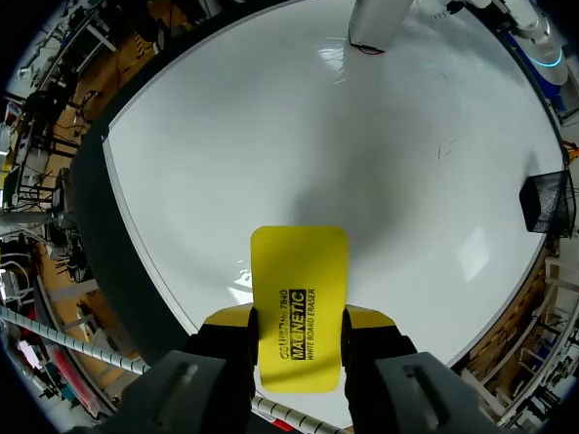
Q: For the point at (310,318) and the point at (149,251), whose distance to the camera is larger?
A: the point at (149,251)
Q: Find the depth of the point at (151,164).
A: 19.5 centimetres
Q: What's the camera's distance to the point at (369,299)?
A: 17.6 centimetres
